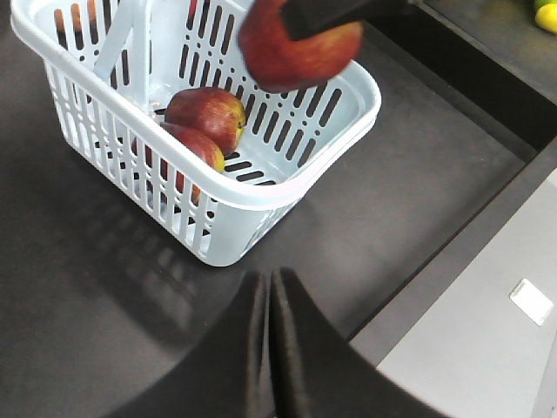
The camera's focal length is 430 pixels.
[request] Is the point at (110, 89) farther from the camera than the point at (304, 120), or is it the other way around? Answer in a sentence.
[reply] Of the point at (110, 89) and the point at (304, 120), the more distant from the viewpoint is the point at (304, 120).
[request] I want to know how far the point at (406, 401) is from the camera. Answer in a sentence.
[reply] In camera coordinates, the point at (406, 401) has a depth of 6.2 centimetres.
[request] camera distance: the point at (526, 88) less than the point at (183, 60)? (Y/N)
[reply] N
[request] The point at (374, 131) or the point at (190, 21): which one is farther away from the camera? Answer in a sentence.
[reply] Checking the point at (374, 131) against the point at (190, 21), the farther from the camera turns out to be the point at (374, 131).
